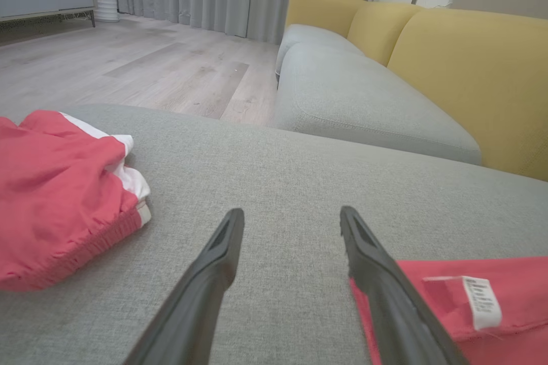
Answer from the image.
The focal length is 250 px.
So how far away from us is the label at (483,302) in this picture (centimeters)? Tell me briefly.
In camera coordinates, the label at (483,302) has a depth of 17.9 centimeters.

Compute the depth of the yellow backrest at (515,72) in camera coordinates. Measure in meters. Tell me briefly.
Along the camera's viewing axis, the yellow backrest at (515,72) is 0.665 meters out.

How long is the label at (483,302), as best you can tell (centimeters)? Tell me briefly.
Along its longest axis, the label at (483,302) measures 3.7 centimeters.

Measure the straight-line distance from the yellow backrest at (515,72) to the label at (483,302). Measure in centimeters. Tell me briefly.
The yellow backrest at (515,72) and the label at (483,302) are 80.7 centimeters apart.

